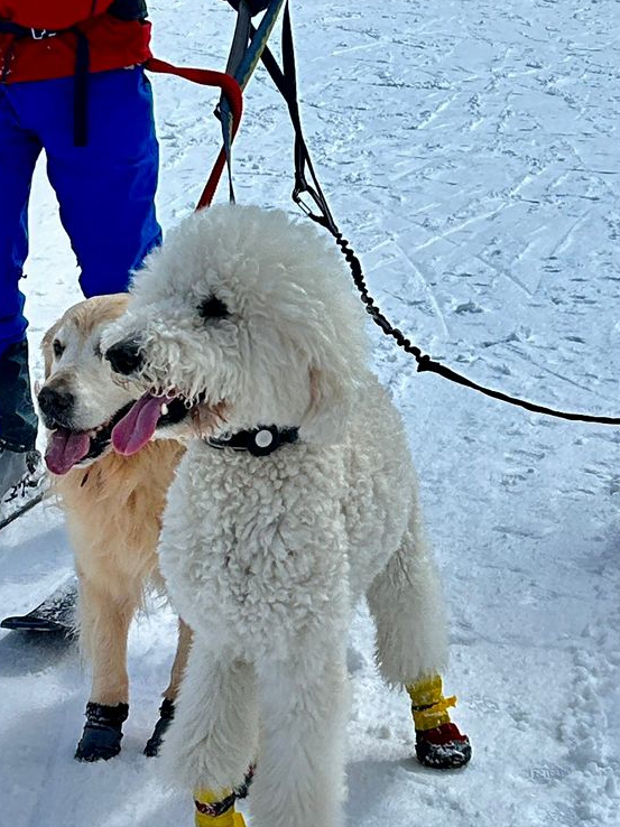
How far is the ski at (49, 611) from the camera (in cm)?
330.1
